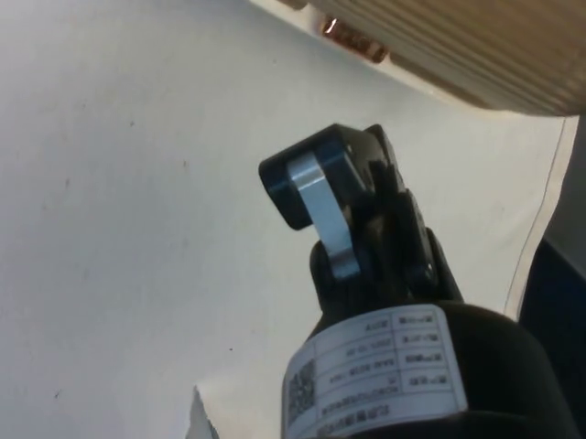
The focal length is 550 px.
The camera is separated from the handle at column 352, row 38 by 33.3 cm.
Of the surface at column 303, row 22 and the surface at column 280, row 347, the one farther from the camera is the surface at column 280, row 347.
From the surface at column 303, row 22 to the handle at column 352, row 38 it is 3.1 cm.
In this image, the depth of the surface at column 512, row 249 is roughly 66.9 cm.
The picture puts the surface at column 57, row 319 at a depth of 57.5 cm.
The distance separating the surface at column 113, row 69 and the surface at column 251, row 249 is roughly 22.3 cm.
The distance from the camera to the surface at column 113, row 69 is 44.8 cm.
